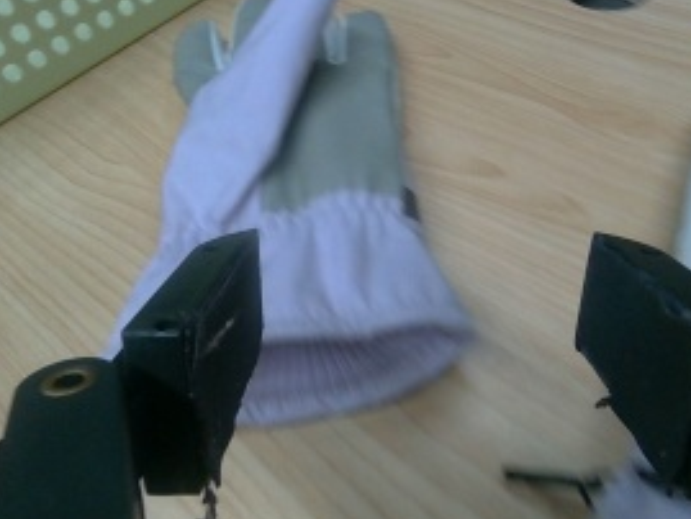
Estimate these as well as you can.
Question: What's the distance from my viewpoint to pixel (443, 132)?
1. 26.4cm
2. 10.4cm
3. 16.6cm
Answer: 1

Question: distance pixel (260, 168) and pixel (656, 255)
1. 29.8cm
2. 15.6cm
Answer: 2

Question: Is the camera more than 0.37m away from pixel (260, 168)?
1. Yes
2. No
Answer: 2

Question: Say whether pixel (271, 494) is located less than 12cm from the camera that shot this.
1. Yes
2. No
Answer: 2

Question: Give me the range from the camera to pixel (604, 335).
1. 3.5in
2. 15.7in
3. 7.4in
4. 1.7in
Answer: 1

